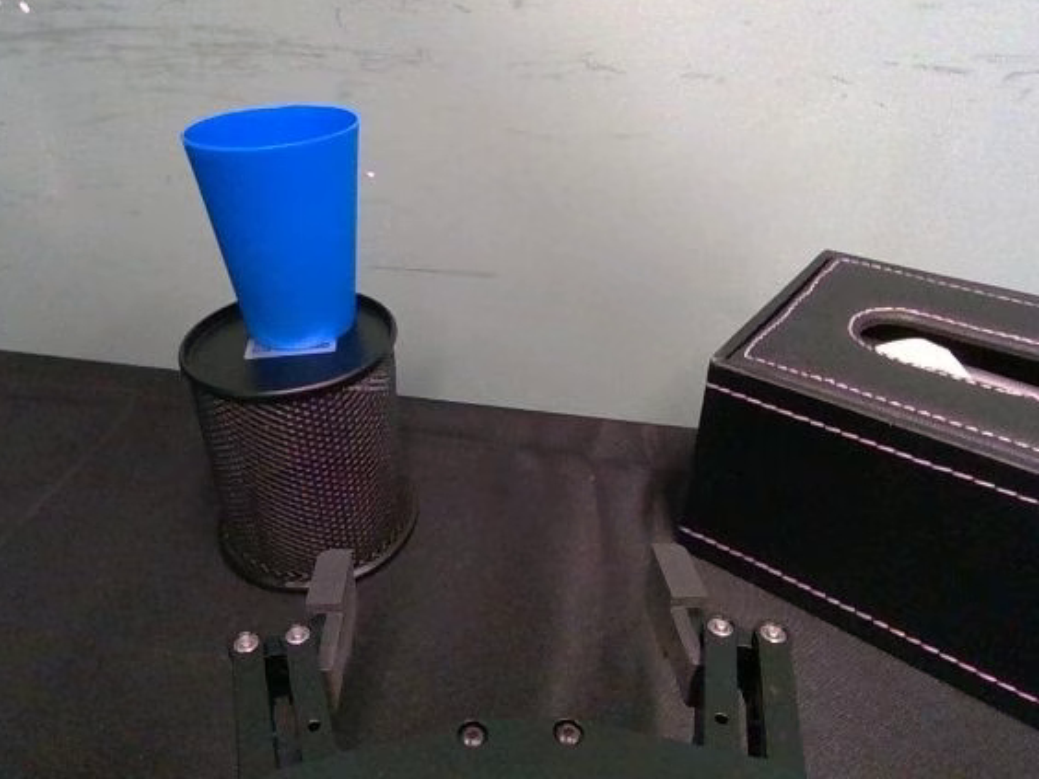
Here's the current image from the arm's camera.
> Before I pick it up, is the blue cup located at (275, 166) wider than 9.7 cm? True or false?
false
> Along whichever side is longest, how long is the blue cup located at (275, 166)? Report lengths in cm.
9.3 cm
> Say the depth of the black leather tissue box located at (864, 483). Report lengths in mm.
240 mm
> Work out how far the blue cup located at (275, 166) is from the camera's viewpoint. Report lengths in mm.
235 mm
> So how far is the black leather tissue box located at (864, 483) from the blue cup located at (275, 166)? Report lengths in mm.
221 mm
